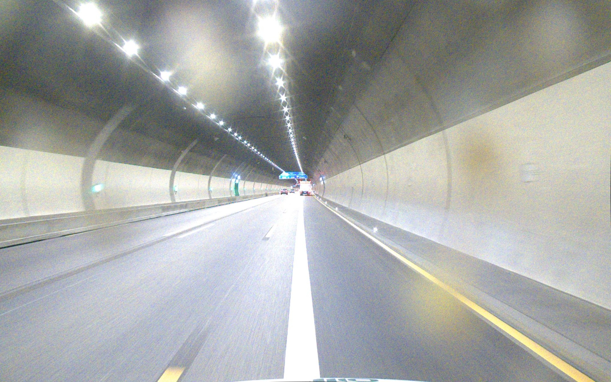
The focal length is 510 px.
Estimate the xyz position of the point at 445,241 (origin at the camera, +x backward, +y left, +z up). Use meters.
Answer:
(-13.62, -3.59, -1.35)

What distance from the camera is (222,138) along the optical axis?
192 ft

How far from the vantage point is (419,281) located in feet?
28.7

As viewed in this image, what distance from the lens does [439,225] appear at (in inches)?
576

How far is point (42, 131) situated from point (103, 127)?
19.3 ft

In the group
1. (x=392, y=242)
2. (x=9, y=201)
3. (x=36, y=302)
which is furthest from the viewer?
(x=9, y=201)

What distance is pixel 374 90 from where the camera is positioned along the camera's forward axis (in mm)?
19240

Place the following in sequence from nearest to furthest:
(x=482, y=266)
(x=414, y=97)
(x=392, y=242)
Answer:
1. (x=482, y=266)
2. (x=392, y=242)
3. (x=414, y=97)

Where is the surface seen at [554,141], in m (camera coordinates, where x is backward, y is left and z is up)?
(-8.35, -3.97, 0.73)

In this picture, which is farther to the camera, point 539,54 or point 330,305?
point 539,54

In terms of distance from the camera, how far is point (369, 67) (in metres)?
17.6

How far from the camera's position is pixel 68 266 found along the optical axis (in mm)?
10158

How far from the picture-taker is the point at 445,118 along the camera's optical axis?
542 inches

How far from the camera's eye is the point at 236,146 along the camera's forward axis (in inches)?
2757

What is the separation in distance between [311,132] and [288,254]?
37.1m

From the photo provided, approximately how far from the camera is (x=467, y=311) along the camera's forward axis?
6.56m

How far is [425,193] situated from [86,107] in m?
18.1

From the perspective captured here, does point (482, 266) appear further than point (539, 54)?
Yes

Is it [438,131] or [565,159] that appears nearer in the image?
[565,159]

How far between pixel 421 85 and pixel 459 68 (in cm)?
296

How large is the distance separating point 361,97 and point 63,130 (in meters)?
15.0

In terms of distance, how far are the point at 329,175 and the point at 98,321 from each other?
65.6 meters

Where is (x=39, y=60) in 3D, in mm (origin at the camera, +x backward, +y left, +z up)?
(-19680, 10378, 4655)
